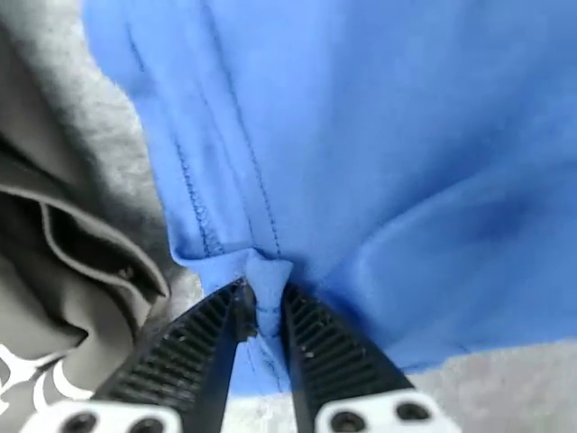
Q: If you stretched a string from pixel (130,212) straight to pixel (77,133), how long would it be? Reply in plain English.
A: Pixel (130,212) and pixel (77,133) sit about 1.2 in from each other.
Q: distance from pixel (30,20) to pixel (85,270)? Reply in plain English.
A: The Euclidean distance from pixel (30,20) to pixel (85,270) measures 2.9 in.
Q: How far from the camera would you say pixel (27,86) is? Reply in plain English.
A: The distance from the camera to pixel (27,86) comes out to 4.6 in.
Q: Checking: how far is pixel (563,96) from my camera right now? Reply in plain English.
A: Pixel (563,96) appears at a camera distance of 4.6 in.
